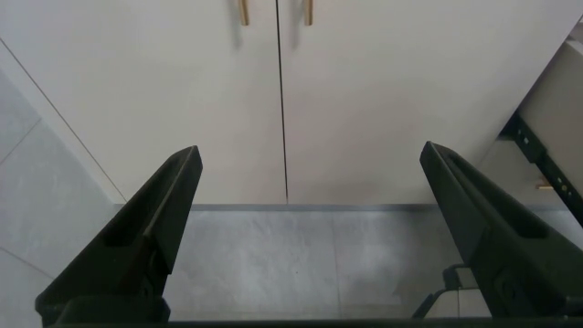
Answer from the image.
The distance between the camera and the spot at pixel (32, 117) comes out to 48.5 cm.
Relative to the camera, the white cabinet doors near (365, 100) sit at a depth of 46.5 cm.
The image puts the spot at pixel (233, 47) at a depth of 40.3 cm.
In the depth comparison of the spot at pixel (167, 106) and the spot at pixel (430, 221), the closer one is the spot at pixel (167, 106).
